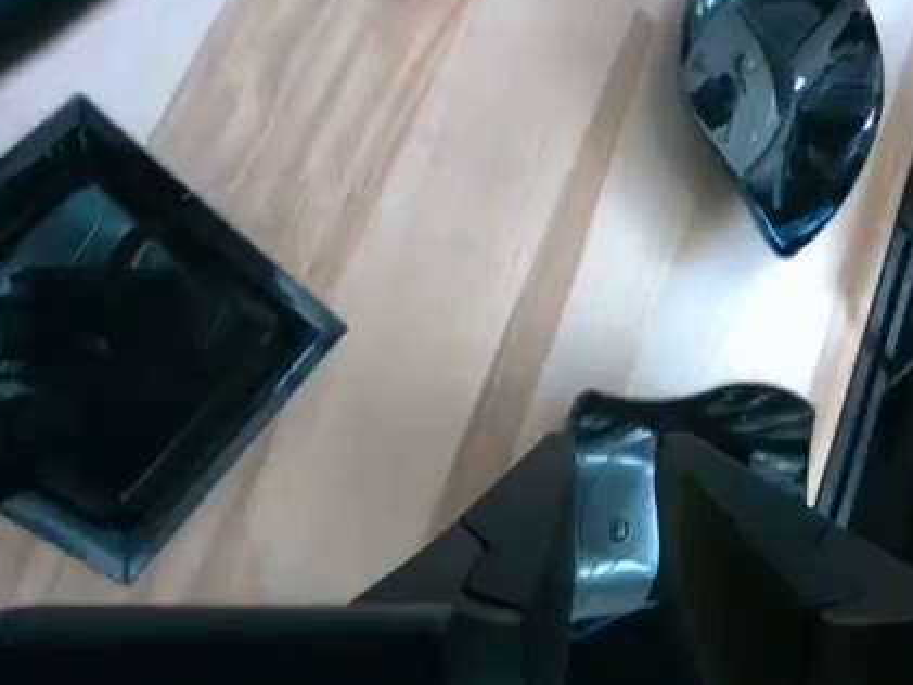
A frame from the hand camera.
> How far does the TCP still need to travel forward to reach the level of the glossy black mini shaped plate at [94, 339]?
2.5 centimeters along the approach axis.
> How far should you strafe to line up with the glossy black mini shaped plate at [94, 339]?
9.6 centimeters left, approximately.
